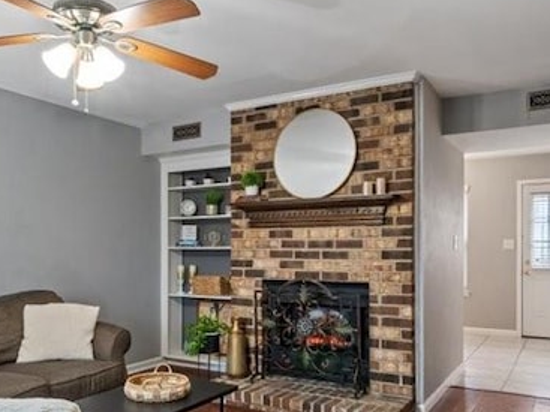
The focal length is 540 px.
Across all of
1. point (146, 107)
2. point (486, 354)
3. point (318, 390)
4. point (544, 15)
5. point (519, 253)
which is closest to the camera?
point (544, 15)

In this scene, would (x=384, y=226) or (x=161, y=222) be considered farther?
(x=161, y=222)

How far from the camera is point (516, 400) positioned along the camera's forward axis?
170 inches

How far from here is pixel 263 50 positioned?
346 centimetres

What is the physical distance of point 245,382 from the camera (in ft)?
13.8

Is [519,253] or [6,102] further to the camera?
[519,253]

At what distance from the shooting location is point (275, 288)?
14.4ft

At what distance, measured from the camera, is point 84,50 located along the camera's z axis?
2328mm

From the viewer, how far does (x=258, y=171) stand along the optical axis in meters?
4.55

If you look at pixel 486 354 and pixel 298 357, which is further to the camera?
pixel 486 354

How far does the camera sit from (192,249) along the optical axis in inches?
218

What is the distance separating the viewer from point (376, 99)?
412cm

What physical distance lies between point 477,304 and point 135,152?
504cm

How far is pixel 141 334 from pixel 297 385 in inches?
74.2

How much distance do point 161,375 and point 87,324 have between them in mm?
1237

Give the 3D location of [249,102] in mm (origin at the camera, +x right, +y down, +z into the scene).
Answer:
(-225, -863, 4613)

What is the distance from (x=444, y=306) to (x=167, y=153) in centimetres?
295

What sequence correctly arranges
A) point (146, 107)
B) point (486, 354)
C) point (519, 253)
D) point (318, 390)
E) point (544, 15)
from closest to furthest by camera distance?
point (544, 15) → point (318, 390) → point (146, 107) → point (486, 354) → point (519, 253)

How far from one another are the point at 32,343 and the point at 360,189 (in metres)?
2.62

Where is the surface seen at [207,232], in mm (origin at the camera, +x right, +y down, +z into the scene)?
(-715, 289, 5604)

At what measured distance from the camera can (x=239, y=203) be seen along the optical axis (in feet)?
14.8

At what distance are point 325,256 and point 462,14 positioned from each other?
1938 millimetres

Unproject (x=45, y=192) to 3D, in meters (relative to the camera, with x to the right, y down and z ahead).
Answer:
(-1.90, -0.11, 4.33)
